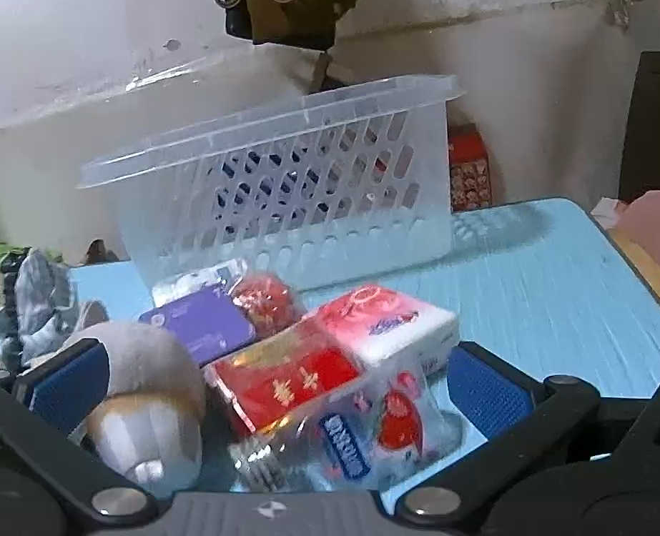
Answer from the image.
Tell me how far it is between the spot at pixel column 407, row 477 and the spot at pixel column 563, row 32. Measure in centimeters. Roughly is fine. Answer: 129 cm
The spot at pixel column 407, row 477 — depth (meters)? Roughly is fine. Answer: 0.20 m
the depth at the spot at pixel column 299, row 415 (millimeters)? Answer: 191 mm
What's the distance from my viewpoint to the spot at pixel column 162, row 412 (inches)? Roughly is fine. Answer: 8 in
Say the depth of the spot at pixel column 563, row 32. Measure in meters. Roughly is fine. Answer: 1.15 m
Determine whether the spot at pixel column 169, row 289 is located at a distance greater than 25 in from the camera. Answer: No
